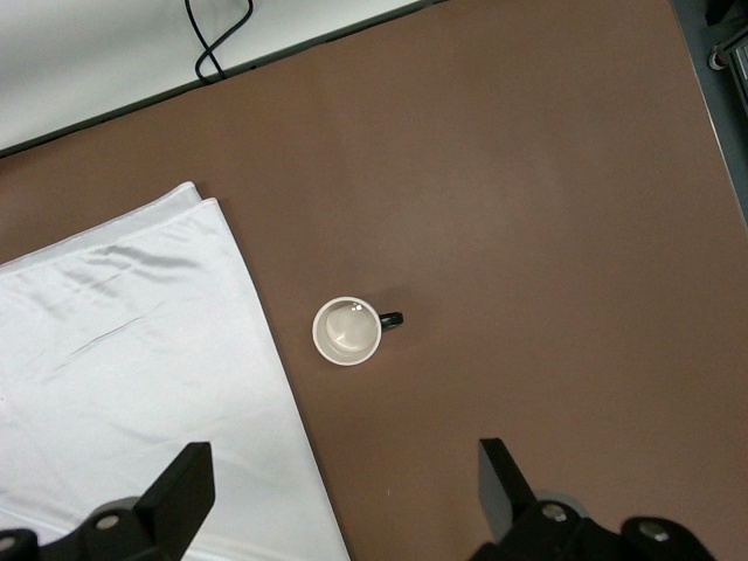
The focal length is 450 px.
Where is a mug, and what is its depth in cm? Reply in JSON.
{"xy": [346, 327], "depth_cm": 70.9}
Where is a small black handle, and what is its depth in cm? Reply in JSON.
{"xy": [390, 320], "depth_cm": 69.3}
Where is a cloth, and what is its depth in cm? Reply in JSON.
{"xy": [138, 353], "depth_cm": 72.6}
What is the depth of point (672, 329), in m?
0.687
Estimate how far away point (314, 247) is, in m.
0.716
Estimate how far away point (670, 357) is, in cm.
68.7
